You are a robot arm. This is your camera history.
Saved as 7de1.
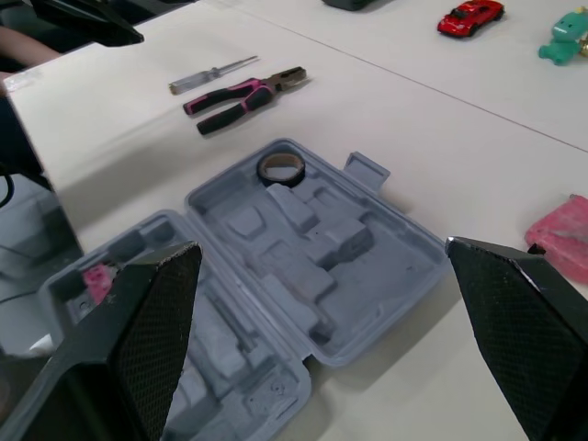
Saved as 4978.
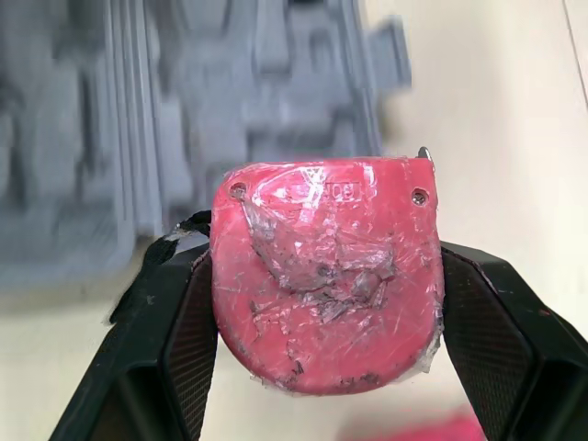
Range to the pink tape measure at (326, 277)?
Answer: 80 mm
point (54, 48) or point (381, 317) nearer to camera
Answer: point (381, 317)
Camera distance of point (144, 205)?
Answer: 168 mm
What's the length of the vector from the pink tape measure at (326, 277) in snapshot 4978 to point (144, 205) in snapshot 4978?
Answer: 119 mm
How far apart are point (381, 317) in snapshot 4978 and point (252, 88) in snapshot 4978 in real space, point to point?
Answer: 160 mm
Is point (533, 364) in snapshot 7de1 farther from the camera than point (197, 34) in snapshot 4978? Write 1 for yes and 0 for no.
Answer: 0
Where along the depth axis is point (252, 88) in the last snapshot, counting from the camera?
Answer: 201 mm
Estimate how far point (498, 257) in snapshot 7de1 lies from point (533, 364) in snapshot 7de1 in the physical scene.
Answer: 22 mm
